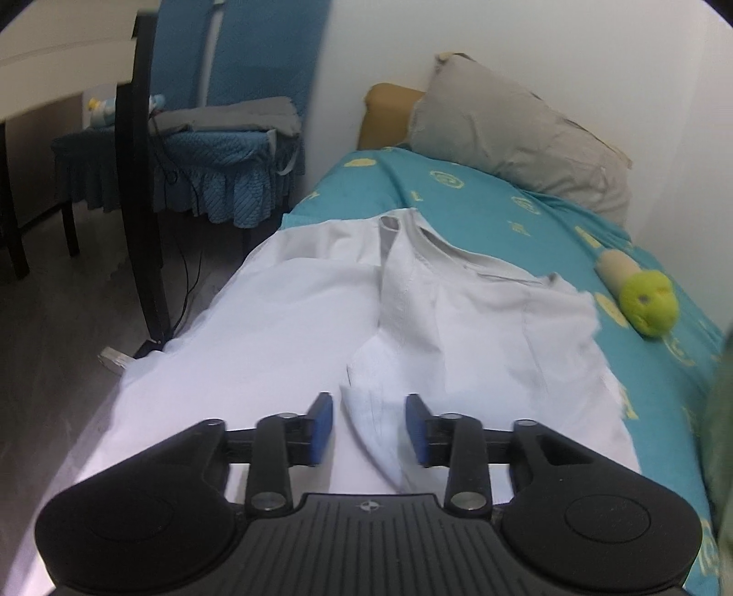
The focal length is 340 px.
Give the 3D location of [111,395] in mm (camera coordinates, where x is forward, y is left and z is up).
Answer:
(558, 547, -158)

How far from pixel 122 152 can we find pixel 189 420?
1.652 feet

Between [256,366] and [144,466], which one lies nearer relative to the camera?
[144,466]

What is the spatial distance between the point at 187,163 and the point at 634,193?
4.657 ft

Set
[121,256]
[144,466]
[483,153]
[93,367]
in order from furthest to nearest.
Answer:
[121,256]
[483,153]
[93,367]
[144,466]

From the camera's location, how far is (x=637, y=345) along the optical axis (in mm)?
364

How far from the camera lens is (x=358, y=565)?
44 mm

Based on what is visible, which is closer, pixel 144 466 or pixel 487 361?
pixel 144 466

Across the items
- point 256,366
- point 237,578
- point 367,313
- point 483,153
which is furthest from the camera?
point 483,153

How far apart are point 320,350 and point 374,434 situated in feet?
0.247

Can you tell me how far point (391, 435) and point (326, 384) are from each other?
0.054 metres

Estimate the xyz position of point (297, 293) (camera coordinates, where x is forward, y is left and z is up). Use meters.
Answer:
(0.260, 0.056, 0.021)

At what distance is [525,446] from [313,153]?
113.5 cm

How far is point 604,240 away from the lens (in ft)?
2.270

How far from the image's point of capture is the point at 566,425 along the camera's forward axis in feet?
0.644

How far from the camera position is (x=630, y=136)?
789mm

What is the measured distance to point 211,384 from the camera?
0.625 feet

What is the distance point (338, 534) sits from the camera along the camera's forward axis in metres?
0.051

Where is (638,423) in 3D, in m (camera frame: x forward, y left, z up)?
(0.241, -0.258, -0.099)

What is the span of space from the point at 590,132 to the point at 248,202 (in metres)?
1.022

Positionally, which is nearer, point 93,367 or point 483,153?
point 93,367

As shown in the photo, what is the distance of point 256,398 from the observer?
0.190m

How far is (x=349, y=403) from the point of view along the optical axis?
183 mm
